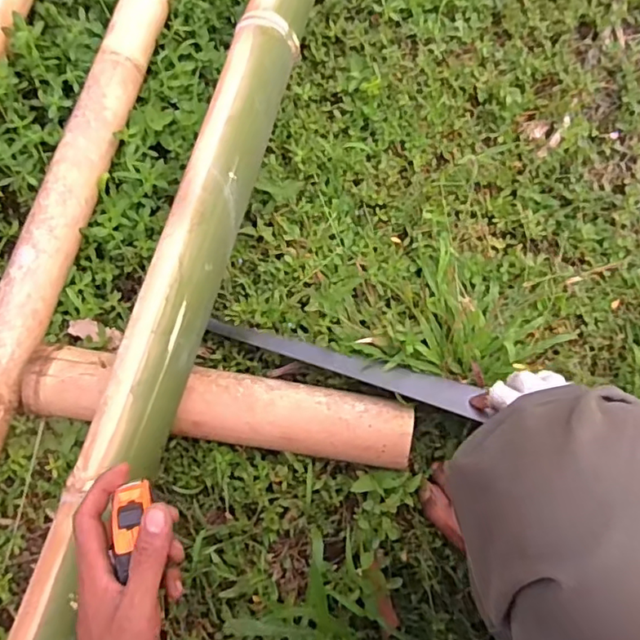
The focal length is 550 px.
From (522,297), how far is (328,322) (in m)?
0.239

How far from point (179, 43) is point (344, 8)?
0.247 meters

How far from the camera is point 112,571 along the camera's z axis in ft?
1.288

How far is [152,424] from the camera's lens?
53.4 cm

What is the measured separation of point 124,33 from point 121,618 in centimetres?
69.4

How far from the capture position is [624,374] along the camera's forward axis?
2.125 feet

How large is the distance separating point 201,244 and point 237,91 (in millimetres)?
184

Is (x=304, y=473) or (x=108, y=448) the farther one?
(x=304, y=473)

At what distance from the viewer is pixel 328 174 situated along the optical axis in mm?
733

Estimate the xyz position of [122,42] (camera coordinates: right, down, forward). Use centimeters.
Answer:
(-26.0, -36.6, 72.5)

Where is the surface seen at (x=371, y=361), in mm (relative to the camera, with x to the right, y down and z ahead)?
(62, 49, 660)

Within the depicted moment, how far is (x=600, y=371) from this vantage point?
2.162 ft

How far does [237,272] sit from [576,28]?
609 millimetres

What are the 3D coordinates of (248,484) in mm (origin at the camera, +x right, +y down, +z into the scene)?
(-80, 183, 614)

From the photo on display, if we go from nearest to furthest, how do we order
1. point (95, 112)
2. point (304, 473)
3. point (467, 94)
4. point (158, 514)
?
point (158, 514)
point (304, 473)
point (95, 112)
point (467, 94)

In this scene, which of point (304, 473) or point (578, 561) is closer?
point (578, 561)

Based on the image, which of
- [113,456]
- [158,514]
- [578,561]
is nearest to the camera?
[578,561]

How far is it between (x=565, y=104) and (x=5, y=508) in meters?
0.876

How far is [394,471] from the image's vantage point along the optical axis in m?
0.606

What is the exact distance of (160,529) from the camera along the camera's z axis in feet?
1.231

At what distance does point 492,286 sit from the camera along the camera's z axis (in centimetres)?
68.4

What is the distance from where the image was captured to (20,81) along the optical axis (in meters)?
0.690

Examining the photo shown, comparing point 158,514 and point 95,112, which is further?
point 95,112
